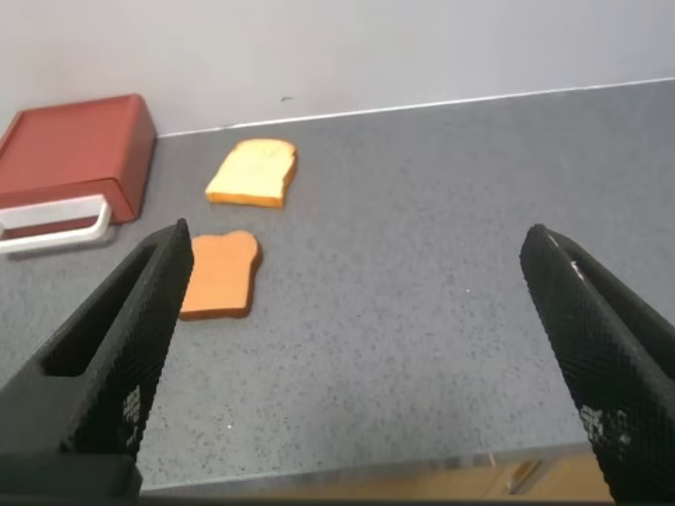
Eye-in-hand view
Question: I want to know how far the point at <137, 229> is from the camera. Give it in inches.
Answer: I'd say 24.2 inches.

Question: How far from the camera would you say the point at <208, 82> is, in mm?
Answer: 704 millimetres or so.

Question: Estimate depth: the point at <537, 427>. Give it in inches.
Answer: I'd say 15.9 inches.

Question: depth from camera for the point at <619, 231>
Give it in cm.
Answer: Its depth is about 55.5 centimetres.

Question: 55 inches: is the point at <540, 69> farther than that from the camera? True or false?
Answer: false

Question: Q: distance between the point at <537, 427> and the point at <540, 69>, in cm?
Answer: They're about 59.1 centimetres apart.

